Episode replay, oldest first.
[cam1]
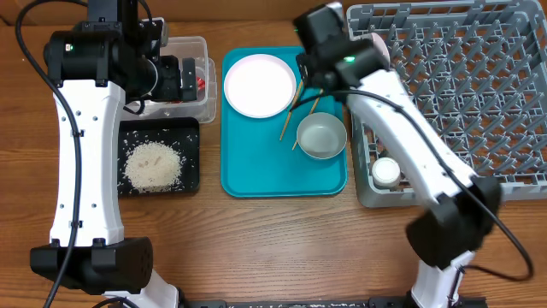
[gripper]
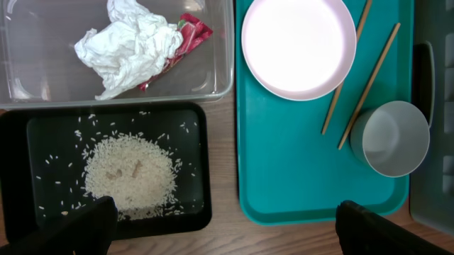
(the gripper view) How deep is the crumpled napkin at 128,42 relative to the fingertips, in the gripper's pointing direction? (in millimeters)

250 mm

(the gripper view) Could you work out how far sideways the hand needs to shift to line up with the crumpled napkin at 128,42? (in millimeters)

131 mm left

